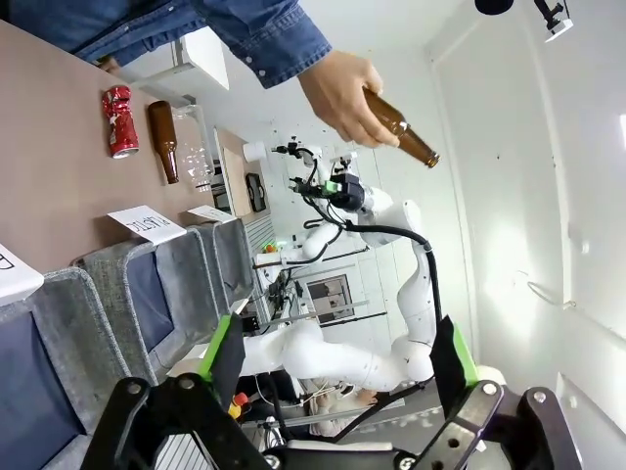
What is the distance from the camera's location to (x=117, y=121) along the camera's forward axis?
52.8 cm

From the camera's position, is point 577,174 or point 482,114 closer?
point 577,174

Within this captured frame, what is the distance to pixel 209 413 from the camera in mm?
92

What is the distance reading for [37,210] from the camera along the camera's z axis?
337 millimetres

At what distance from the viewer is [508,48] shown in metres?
1.78

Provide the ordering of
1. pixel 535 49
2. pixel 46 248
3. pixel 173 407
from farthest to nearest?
pixel 535 49
pixel 46 248
pixel 173 407

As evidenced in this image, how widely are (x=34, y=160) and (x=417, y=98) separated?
3.22m

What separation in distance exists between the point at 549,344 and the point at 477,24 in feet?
7.80

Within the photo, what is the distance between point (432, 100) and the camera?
2.98 m

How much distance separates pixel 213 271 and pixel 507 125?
2.23 meters

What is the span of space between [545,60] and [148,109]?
2.00 meters

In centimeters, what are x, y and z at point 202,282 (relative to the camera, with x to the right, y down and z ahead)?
(-26.3, 6.5, 76.1)

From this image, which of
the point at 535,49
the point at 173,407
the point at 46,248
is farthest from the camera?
the point at 535,49

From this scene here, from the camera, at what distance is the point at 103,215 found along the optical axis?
1.593 ft

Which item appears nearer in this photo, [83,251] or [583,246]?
[83,251]

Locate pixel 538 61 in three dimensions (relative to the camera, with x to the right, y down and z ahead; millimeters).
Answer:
(1266, -1114, 1558)

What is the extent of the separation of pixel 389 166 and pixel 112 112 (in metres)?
2.85

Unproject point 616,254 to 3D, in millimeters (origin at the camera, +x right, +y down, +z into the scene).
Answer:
(1562, 3, 1396)

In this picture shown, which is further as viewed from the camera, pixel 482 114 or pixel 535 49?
pixel 482 114

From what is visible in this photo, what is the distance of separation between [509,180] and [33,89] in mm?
2655

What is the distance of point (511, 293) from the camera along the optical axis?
262.5 centimetres

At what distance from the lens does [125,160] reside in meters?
0.58

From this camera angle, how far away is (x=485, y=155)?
98.48 inches
